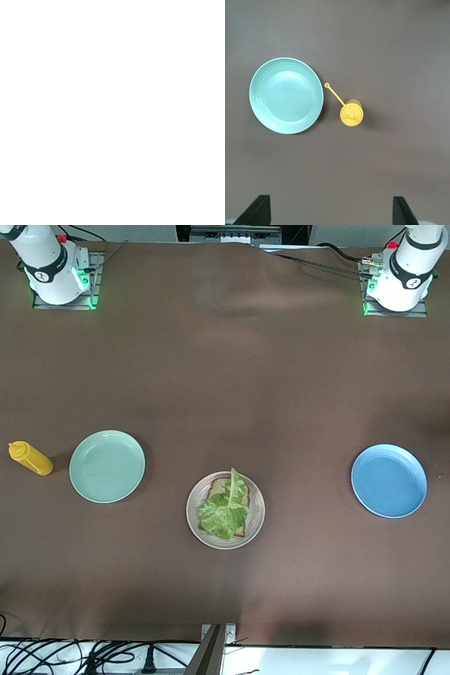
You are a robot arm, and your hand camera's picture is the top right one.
Aligning the fingers with the yellow squeeze bottle seen at (350, 113), as seen in the wrist camera, takes a vertical move of 5 cm up.
Relative to the jaws and in their own frame, the mint-green plate seen at (286, 95) is 15 cm left, 9 cm up and 41 cm forward.
Along the camera's viewing axis, the yellow squeeze bottle seen at (350, 113) is 42 cm out.
Relative to the jaws, the side-to-side position of the yellow squeeze bottle seen at (350, 113) is 2 cm right.
